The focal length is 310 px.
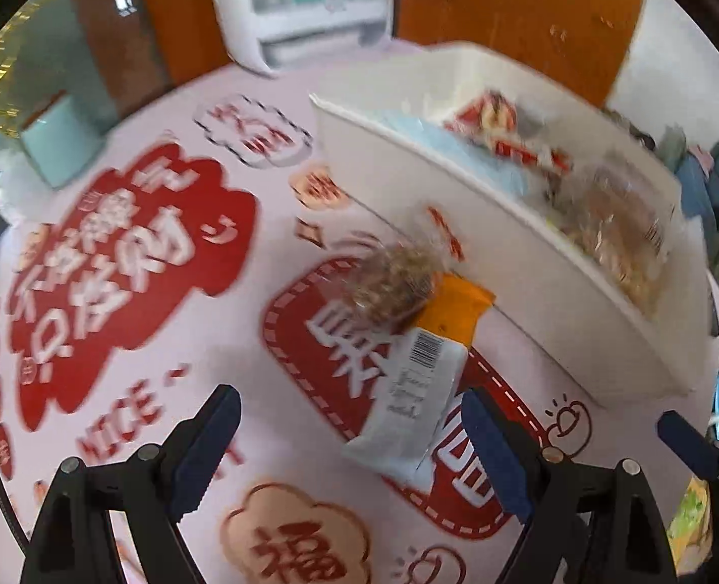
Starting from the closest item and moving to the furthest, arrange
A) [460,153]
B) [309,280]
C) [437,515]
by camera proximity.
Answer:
[437,515] → [460,153] → [309,280]

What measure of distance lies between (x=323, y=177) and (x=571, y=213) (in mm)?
219

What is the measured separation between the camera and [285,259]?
21.7 cm

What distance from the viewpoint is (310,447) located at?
15.9 cm

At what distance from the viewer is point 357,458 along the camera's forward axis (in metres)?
0.144

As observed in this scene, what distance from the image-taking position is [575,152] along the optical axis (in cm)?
25.9

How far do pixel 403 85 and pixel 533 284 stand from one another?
215 millimetres

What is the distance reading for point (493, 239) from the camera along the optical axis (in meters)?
0.155

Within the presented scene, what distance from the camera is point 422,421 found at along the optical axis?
0.150 m

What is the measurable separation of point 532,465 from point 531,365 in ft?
0.445

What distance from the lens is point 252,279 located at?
210 mm

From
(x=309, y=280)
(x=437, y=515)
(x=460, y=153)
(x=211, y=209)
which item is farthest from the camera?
(x=211, y=209)

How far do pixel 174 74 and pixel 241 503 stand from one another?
0.632 metres

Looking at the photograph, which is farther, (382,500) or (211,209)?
(211,209)

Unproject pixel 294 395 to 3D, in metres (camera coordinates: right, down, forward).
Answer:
(-0.038, 0.061, 0.173)

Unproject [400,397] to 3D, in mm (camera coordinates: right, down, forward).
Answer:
(22, 55, 155)

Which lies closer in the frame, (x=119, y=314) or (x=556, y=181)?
(x=119, y=314)

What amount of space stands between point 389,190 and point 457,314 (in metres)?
0.090

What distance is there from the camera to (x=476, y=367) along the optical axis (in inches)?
7.19

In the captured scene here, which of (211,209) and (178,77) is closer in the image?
(211,209)

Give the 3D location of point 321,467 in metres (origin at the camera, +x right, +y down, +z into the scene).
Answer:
(-0.021, 0.098, 0.154)

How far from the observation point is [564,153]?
272mm

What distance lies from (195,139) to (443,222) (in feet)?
1.002
